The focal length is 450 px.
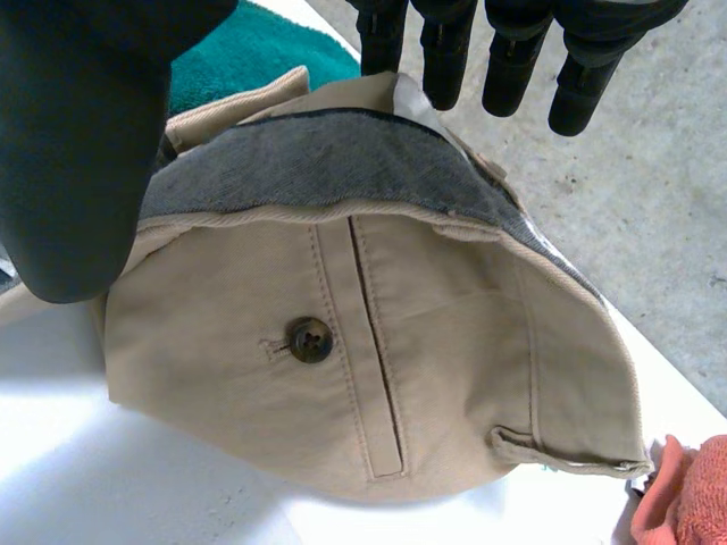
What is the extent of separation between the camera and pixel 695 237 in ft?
1.72

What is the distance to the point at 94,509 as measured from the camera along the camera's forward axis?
148 millimetres

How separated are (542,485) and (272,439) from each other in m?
0.19

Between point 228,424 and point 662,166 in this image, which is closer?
point 228,424

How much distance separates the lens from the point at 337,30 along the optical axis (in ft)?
2.40

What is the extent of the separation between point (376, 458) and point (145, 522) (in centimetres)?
8.7

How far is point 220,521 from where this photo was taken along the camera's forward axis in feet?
0.53

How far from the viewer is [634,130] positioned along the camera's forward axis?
0.53 m

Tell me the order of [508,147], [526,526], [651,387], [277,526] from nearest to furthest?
[277,526] < [526,526] < [651,387] < [508,147]

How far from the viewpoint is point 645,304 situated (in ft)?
1.87

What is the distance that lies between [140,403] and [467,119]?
596 mm

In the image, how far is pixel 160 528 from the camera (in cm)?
15.3

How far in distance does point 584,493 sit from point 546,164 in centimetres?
43.5

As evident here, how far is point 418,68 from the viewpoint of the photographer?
667 millimetres

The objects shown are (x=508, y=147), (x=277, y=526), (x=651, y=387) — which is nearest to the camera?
(x=277, y=526)

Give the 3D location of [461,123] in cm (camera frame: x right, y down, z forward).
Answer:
(14.9, -21.2, 65.1)

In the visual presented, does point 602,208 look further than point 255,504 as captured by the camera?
Yes

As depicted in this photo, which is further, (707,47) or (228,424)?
(707,47)

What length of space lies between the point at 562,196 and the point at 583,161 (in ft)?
0.17

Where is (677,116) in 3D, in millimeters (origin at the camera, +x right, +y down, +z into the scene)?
(364, -175, 507)

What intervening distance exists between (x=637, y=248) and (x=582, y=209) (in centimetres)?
8.2

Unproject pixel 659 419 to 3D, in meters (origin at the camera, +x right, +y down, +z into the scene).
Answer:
(0.291, 0.146, 0.429)

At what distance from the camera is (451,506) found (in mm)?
224
